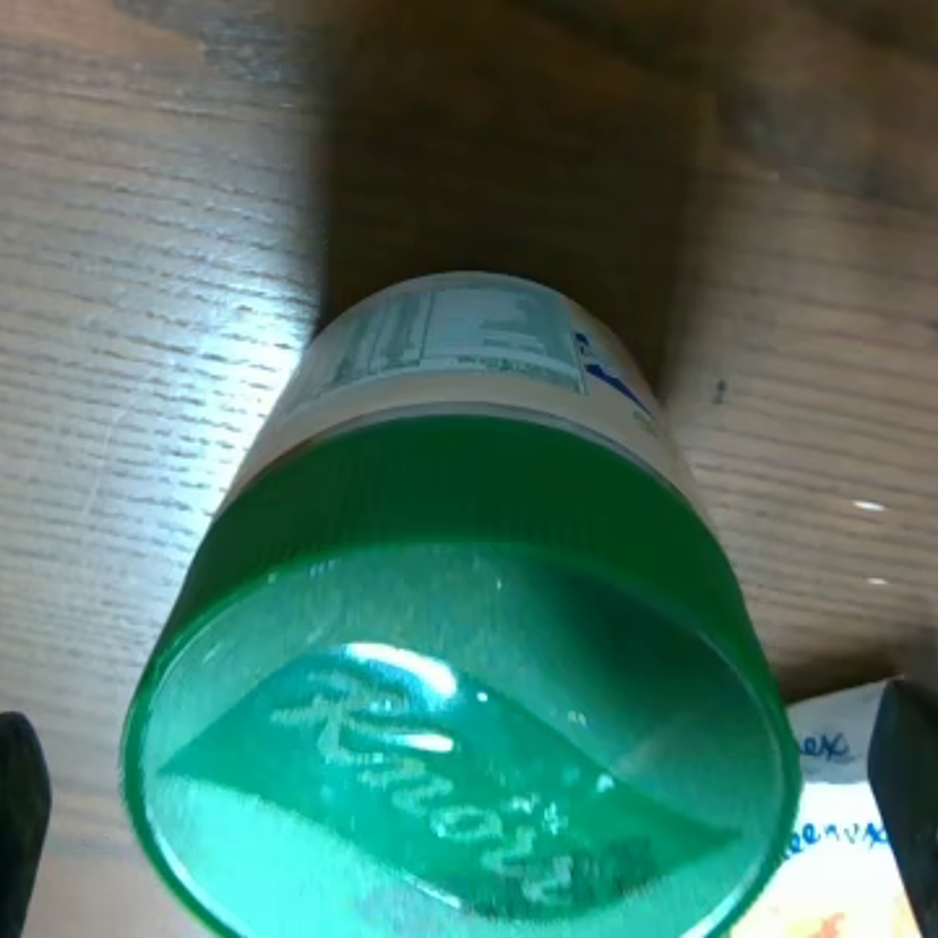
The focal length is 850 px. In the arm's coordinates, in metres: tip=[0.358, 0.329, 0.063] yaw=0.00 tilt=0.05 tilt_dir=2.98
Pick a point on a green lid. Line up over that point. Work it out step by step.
Green lid: pixel (459, 743)
Going straight down, the gripper lands at: (436, 775)
Offset right in the image ≈ 0.003 m
Offset up in the image ≈ 0.013 m
Image right, in the arm's axes = (cos(yaw), sin(yaw)) = (cos(0.00), sin(0.00)) = (1.000, 0.000)
Image up, in the arm's axes = (-sin(yaw), cos(yaw)) = (0.000, 1.000)
Move = offset right × image right + offset up × image up = 0.003 × (1.000, 0.000) + 0.013 × (0.000, 1.000) = (0.003, 0.013) m
Goal = tip + move = (0.358, 0.329) + (0.003, 0.013) = (0.361, 0.342) m
Distance to move = √(0.003² + 0.013²) = 0.013 m
Already lined up (within 0.02 m)? 0.013 < 0.02, so yes
